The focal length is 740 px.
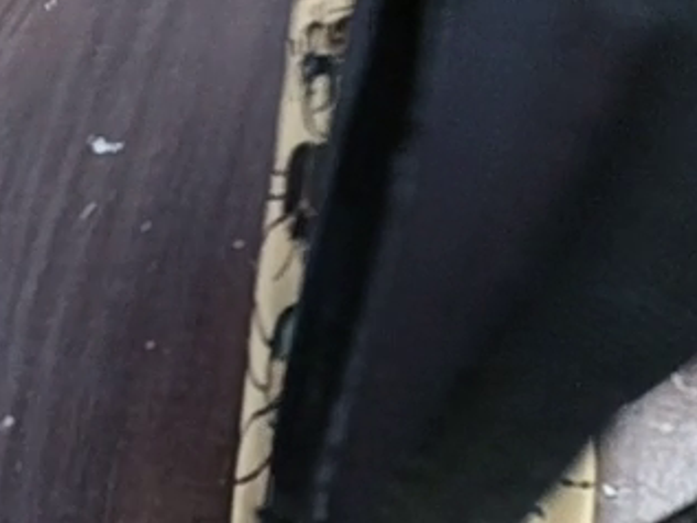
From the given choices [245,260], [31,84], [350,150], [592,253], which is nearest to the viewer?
[592,253]

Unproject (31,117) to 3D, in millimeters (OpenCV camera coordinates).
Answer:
(-72, -35, 158)

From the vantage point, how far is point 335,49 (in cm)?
14.9

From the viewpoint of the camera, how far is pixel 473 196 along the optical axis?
0.108 ft

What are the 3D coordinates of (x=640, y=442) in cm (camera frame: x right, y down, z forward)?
(5.0, 3.0, 11.7)

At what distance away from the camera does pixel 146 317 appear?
5.23 inches

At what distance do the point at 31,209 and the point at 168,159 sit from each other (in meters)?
0.031

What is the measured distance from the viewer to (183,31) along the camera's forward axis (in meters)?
0.167

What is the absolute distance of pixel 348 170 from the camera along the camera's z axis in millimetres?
71

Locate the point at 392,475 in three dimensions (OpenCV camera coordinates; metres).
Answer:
(0.002, 0.012, 0.040)

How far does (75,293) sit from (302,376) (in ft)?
0.249

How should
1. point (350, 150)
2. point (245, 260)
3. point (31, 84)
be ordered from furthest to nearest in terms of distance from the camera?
point (31, 84)
point (245, 260)
point (350, 150)

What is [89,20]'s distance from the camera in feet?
0.563

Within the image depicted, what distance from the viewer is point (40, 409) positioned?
0.412 feet

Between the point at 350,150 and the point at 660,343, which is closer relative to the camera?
the point at 660,343

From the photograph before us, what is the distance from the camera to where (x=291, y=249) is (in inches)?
5.09

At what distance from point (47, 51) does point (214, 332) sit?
90 mm

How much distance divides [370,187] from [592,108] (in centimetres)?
4.6

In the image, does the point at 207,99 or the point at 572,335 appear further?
the point at 207,99

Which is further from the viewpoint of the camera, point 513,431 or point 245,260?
point 245,260

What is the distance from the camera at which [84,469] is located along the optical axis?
0.120 m

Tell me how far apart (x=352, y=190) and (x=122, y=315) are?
0.077 meters

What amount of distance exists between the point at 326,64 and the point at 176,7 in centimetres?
4.9
